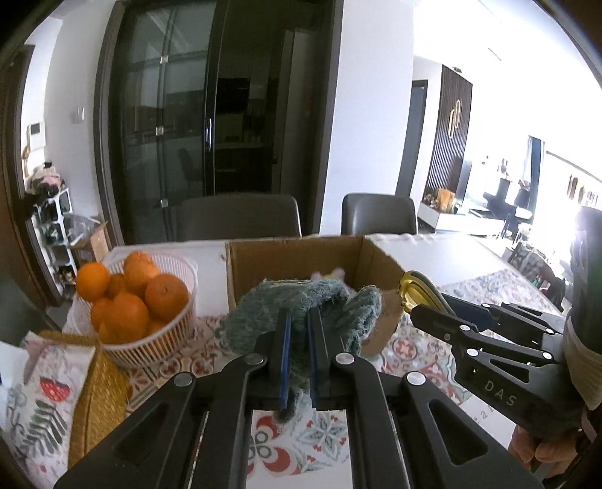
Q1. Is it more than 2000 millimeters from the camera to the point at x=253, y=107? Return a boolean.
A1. false

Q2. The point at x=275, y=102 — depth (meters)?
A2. 1.357 meters

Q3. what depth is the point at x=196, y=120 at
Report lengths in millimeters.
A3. 1157 millimeters

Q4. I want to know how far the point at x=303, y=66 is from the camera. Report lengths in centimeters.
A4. 120.9 centimeters

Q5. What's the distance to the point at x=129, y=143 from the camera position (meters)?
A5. 1.087 meters

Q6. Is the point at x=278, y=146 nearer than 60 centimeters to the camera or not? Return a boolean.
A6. false

